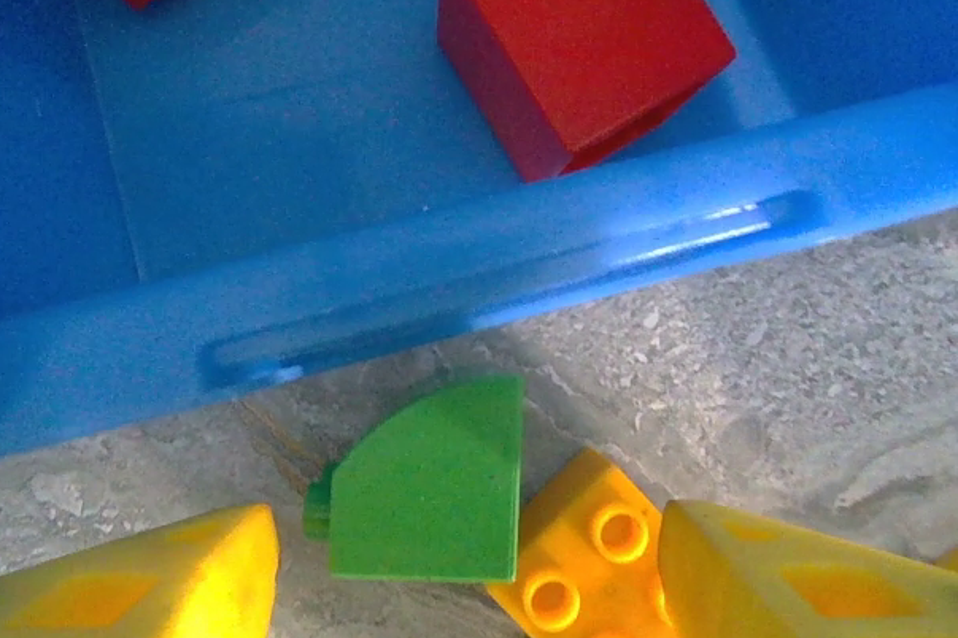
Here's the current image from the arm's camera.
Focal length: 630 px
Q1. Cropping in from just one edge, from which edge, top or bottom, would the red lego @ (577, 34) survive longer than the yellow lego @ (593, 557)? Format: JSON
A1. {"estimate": "bottom"}

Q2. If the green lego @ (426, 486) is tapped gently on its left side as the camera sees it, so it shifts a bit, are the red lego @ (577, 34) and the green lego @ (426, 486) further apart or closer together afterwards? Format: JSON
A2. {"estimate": "closer together"}

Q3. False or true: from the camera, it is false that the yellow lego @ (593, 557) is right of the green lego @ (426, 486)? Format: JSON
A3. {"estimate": "false"}

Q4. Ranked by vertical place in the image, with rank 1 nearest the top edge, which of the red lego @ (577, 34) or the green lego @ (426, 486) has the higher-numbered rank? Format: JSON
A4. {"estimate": "the green lego"}

